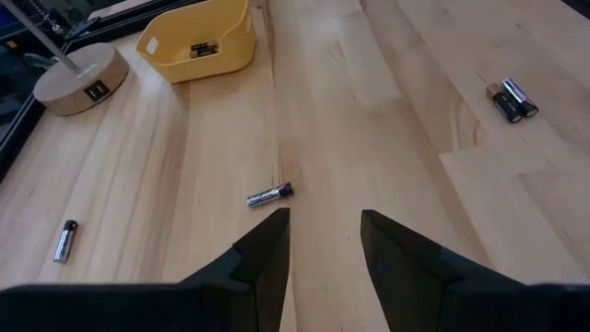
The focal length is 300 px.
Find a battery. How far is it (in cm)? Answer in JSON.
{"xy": [527, 107], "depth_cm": 25.1}
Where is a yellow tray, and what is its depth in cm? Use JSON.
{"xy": [214, 21], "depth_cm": 43.4}
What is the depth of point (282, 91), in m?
0.36
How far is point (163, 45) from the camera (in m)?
0.44
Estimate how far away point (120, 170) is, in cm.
35.0
